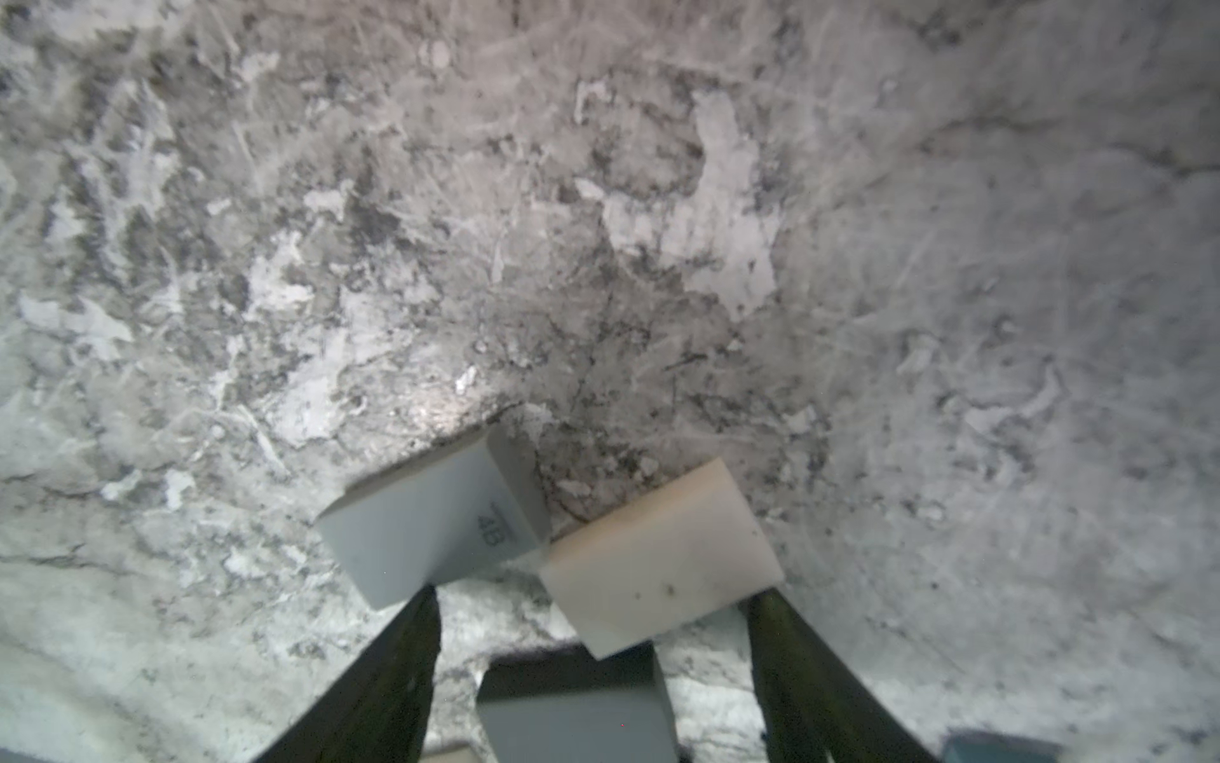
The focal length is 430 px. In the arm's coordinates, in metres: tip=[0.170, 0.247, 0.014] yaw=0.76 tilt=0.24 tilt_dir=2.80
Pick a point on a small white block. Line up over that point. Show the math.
Small white block: pixel (675, 554)
Where the gripper would land: (598, 614)
Gap right in the image ≈ 0.016 m
Gap up in the image ≈ 0.019 m
Image right, in the arm's axes = (cos(yaw), sin(yaw)) = (cos(0.76), sin(0.76)) = (0.725, 0.689)
Image up, in the arm's axes = (-sin(yaw), cos(yaw)) = (-0.689, 0.725)
Move = gap right × image right + gap up × image up = 0.016 × (0.725, 0.689) + 0.019 × (-0.689, 0.725) = (-0.001, 0.025) m
Goal = tip + move = (0.170, 0.247) + (-0.001, 0.025) = (0.169, 0.272) m
Length of the move = √((-0.001)² + 0.025²) = 0.025 m
Lined up before the move (within 0.02 m)? 0.025 ≥ 0.02, so no
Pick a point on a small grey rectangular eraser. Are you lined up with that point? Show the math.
Small grey rectangular eraser: pixel (565, 708)
Where the gripper would land: (598, 614)
Gap right in the image ≈ -0.006 m
Gap up in the image ≈ -0.023 m
Image right, in the arm's axes = (cos(yaw), sin(yaw)) = (cos(0.76), sin(0.76)) = (0.725, 0.689)
Image up, in the arm's axes = (-sin(yaw), cos(yaw)) = (-0.689, 0.725)
Move = gap right × image right + gap up × image up = -0.006 × (0.725, 0.689) + (-0.023) × (-0.689, 0.725) = (0.011, -0.021) m
Goal = tip + move = (0.170, 0.247) + (0.011, -0.021) = (0.181, 0.226) m
Length of the move = √(0.011² + (-0.021)²) = 0.024 m
Lined up (within 0.02 m)? 0.024 ≥ 0.02, so no
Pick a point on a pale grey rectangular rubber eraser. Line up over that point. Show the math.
Pale grey rectangular rubber eraser: pixel (442, 517)
Where the gripper would land: (598, 614)
Gap right in the image ≈ -0.032 m
Gap up in the image ≈ 0.023 m
Image right, in the arm's axes = (cos(yaw), sin(yaw)) = (cos(0.76), sin(0.76)) = (0.725, 0.689)
Image up, in the arm's axes = (-sin(yaw), cos(yaw)) = (-0.689, 0.725)
Move = gap right × image right + gap up × image up = -0.032 × (0.725, 0.689) + 0.023 × (-0.689, 0.725) = (-0.039, -0.005) m
Goal = tip + move = (0.170, 0.247) + (-0.039, -0.005) = (0.131, 0.242) m
Length of the move = √((-0.039)² + (-0.005)²) = 0.039 m
Lined up before the move (within 0.02 m)? 0.039 ≥ 0.02, so no
